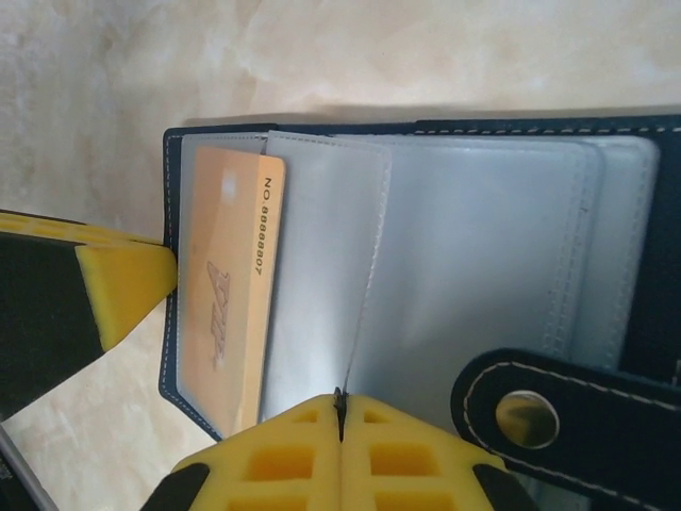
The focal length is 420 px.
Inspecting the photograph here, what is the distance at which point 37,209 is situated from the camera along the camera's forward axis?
25.5 cm

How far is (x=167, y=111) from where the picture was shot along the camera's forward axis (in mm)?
166

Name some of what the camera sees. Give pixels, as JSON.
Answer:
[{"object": "clear sleeve leaf", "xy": [319, 278]}]

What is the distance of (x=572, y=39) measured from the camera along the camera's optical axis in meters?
0.081

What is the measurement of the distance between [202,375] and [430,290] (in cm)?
9.0

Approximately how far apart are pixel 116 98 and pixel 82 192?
5.6cm

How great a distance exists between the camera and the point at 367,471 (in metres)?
0.062

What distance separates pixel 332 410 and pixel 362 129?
70mm

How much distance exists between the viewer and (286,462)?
0.237ft

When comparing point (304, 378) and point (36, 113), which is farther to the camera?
point (36, 113)

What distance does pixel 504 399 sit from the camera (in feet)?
0.226

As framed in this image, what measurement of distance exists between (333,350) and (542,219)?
0.194 feet

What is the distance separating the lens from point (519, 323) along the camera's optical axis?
0.265 feet

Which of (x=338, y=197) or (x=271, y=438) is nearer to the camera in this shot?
(x=271, y=438)

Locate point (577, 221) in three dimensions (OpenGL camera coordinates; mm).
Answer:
(42, 7, -74)

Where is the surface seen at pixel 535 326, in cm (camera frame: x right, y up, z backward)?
(3.7, -1.3, -7.9)

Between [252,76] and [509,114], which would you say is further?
[252,76]

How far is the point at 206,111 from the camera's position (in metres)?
0.151
